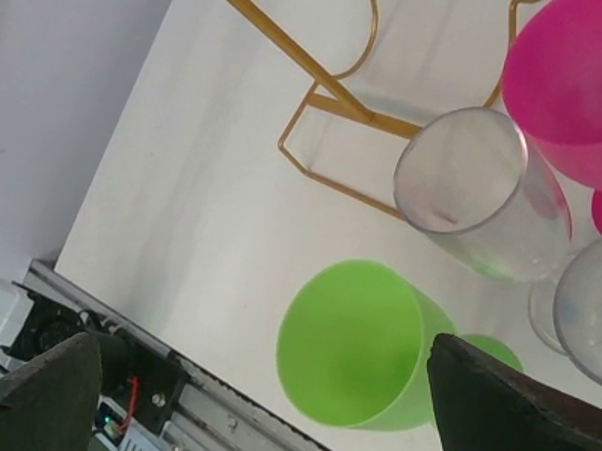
From where the picture was taken, pixel x=587, y=426 is about 9 cm away.
The camera sees pixel x=273, y=252 at a depth of 56 cm.
The distance from the camera to pixel x=100, y=297 is 71 cm.
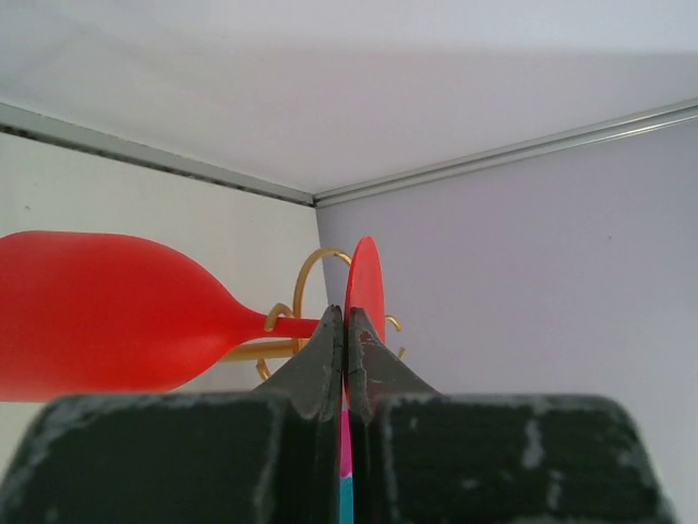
From where the picture was taken, pixel x=514, y=31 is about 41 cm away.
The camera sees pixel x=569, y=390 at a depth of 78 cm.
The distance from the camera to pixel x=472, y=182 is 86 cm.
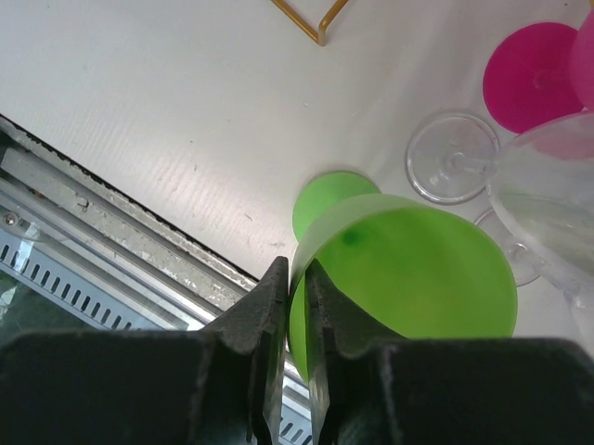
From where the picture was taken, the metal rail at x=111, y=232 is about 32 cm away.
The camera sees pixel x=92, y=139 at a depth of 30 cm.
The distance from the camera to pixel x=393, y=236 is 18 cm.
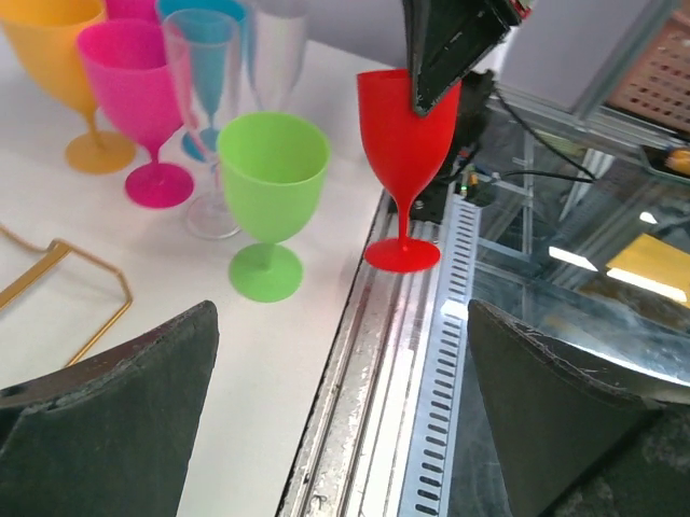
From where the picture was taken, the metal rail at x=372, y=355 is about 41 cm away.
The camera sees pixel x=522, y=445 at a depth of 10 cm.
The distance from the camera to pixel x=389, y=349 is 41 cm.
